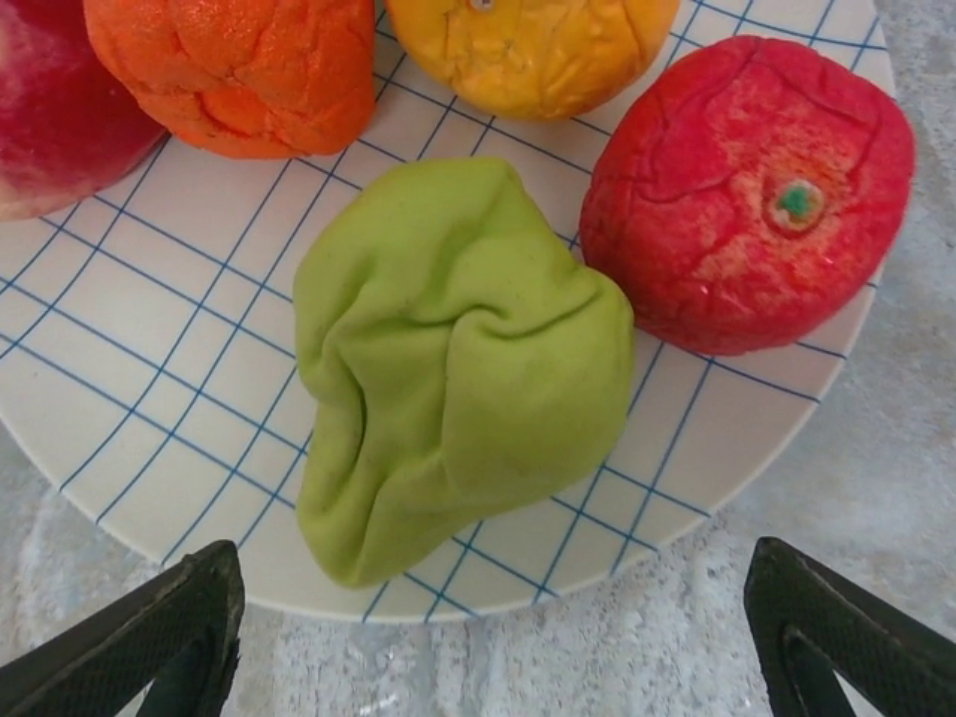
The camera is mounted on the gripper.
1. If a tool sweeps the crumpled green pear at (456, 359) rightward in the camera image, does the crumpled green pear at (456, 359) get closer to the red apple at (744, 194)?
yes
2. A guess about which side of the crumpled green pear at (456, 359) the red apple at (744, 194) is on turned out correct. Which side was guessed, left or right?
right
